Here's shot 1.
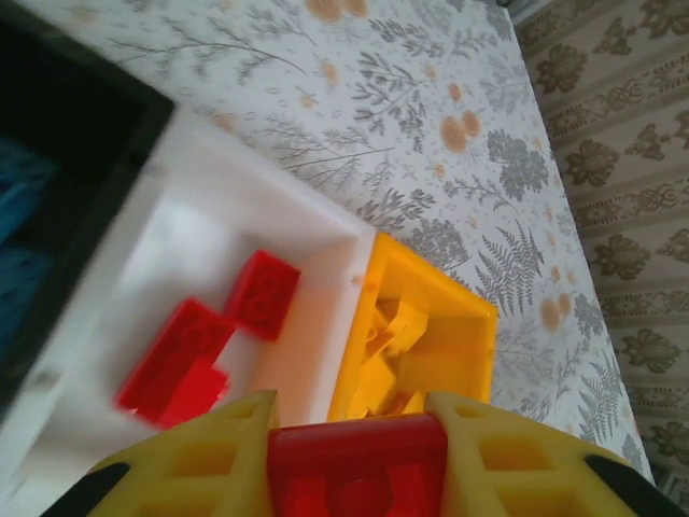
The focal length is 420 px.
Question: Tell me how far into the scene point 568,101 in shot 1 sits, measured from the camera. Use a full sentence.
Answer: The depth of point 568,101 in shot 1 is 59.2 centimetres.

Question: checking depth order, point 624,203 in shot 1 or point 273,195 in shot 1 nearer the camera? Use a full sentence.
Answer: Looking at point 624,203 in shot 1 and point 273,195 in shot 1, what sits nearer the lens is point 273,195 in shot 1.

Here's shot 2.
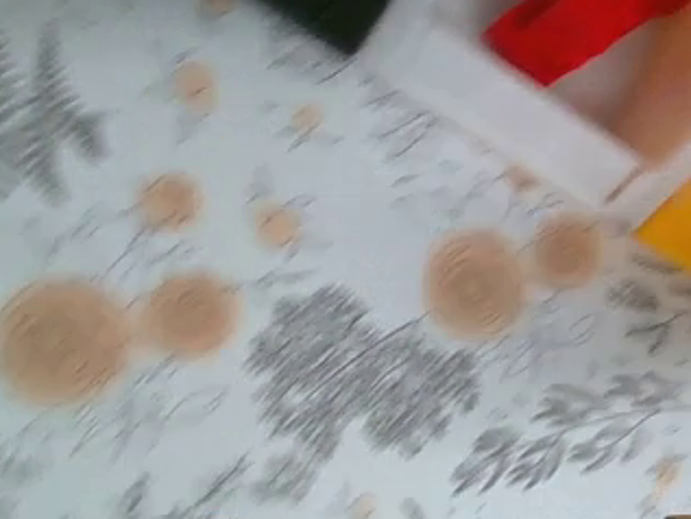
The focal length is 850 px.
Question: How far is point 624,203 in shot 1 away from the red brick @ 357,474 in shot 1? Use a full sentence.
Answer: The Euclidean distance from point 624,203 in shot 1 to the red brick @ 357,474 in shot 1 measures 63.2 centimetres.

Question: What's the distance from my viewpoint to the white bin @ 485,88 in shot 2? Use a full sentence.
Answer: The camera is separated from the white bin @ 485,88 in shot 2 by 29.0 centimetres.

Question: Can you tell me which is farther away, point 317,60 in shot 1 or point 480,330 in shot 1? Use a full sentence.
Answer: Comparing point 480,330 in shot 1 and point 317,60 in shot 1, the more distant object is point 317,60 in shot 1.

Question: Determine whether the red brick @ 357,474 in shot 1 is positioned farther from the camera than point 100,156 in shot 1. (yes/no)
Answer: no

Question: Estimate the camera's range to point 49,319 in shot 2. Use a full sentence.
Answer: In camera coordinates, point 49,319 in shot 2 has a depth of 28.5 centimetres.

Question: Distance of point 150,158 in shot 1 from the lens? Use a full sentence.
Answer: The distance from the camera to point 150,158 in shot 1 is 17.6 centimetres.

